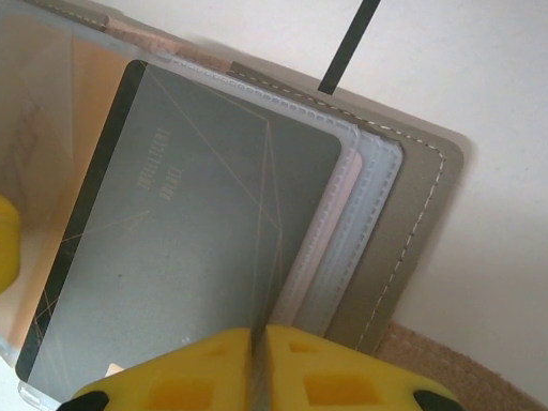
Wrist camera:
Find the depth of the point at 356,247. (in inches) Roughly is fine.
4 inches
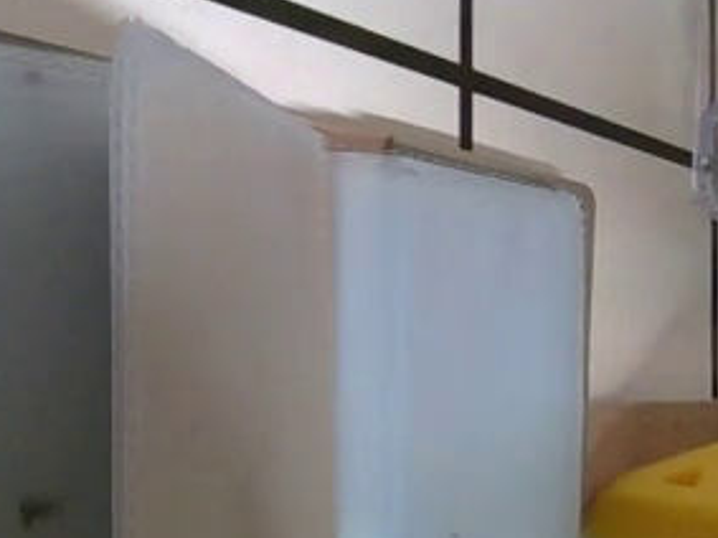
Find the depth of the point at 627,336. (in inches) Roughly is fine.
8 inches
